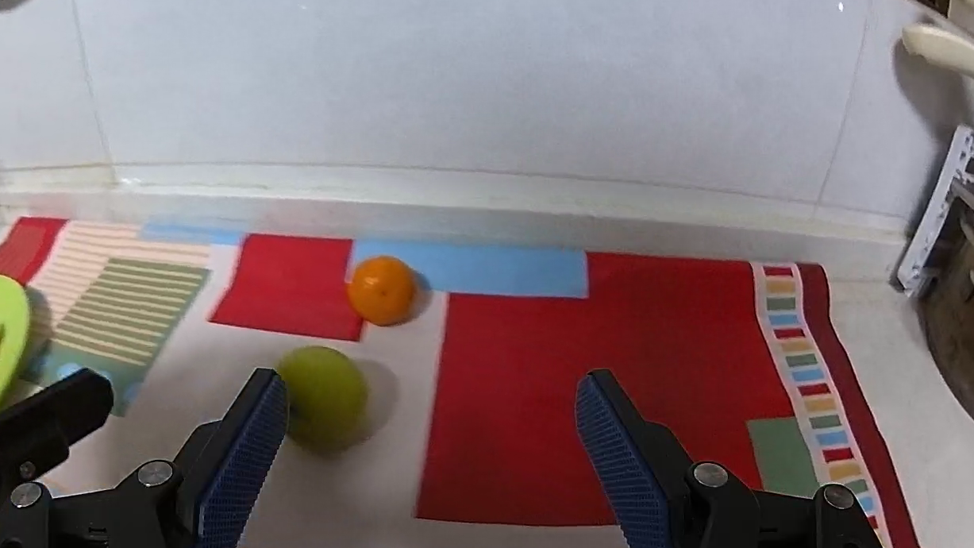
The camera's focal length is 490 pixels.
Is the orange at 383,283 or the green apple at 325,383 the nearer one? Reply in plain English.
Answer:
Pretty sure it's the green apple.
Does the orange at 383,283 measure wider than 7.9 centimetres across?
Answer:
no
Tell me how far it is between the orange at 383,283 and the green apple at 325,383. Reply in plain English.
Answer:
It comes to 8.5 centimetres.
